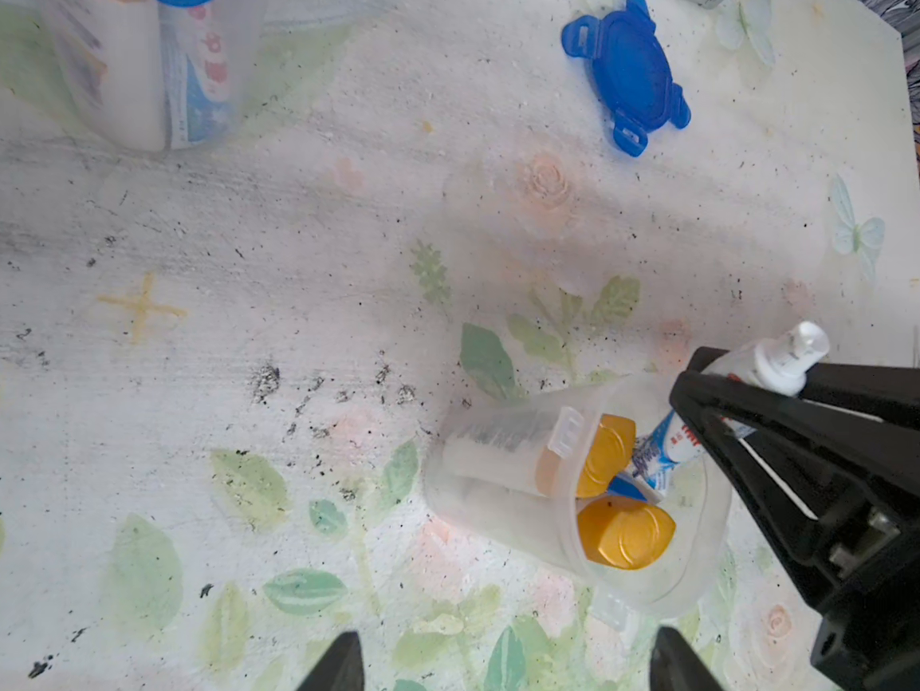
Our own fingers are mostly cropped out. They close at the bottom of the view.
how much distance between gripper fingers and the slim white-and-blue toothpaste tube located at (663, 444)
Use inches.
5.1 inches
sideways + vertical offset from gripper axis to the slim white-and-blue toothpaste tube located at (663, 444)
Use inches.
2.3 inches right, then 1.3 inches down
